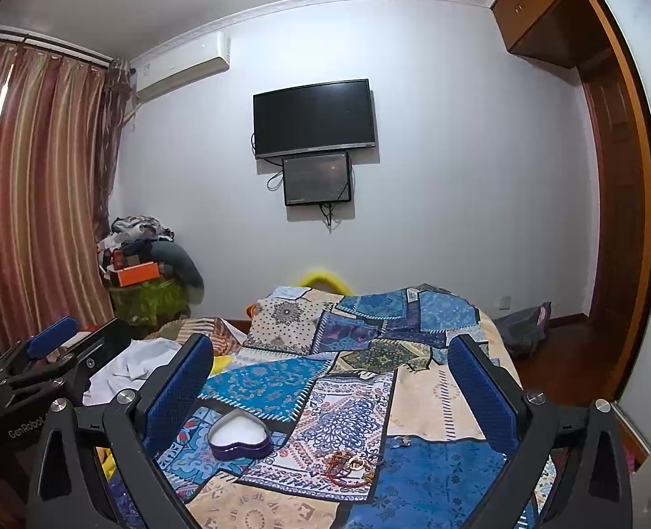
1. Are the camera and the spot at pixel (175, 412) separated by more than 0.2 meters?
no
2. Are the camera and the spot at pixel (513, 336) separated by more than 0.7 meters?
yes
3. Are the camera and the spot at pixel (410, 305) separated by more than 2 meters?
no
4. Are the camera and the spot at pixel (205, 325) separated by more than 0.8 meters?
yes
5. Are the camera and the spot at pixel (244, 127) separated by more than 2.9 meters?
no
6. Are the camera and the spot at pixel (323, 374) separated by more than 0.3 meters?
yes
